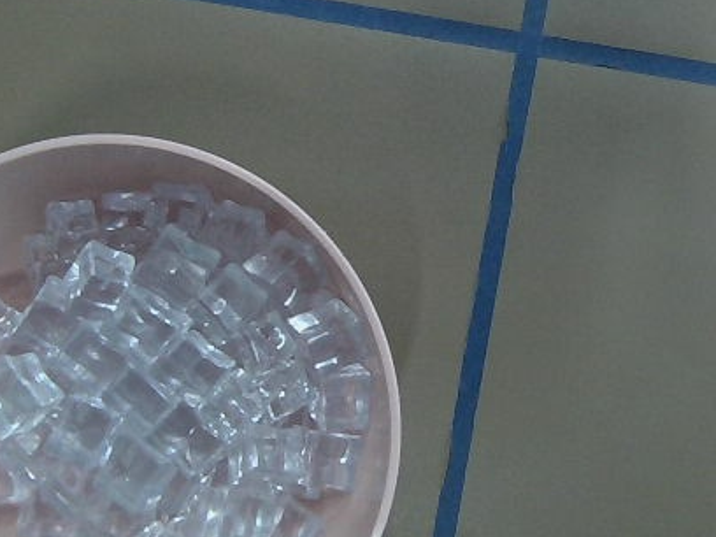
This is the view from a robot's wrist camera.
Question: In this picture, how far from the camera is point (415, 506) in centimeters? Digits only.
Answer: 37.4

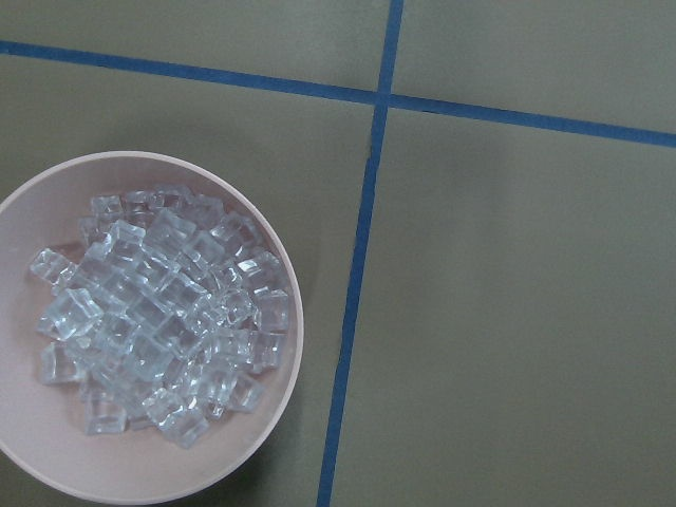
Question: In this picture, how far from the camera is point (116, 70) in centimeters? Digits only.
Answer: 37.3

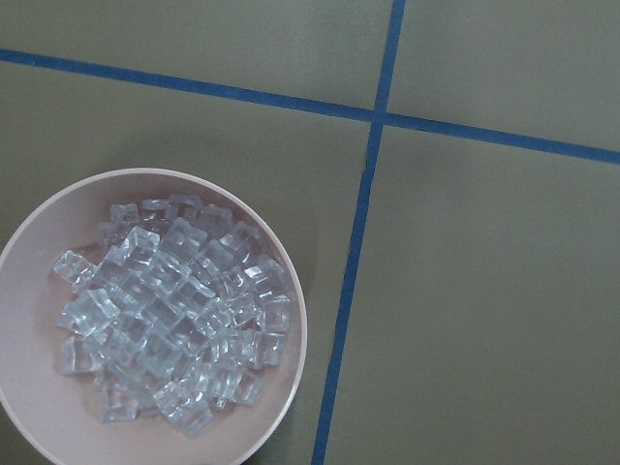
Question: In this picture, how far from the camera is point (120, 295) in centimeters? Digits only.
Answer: 31.7

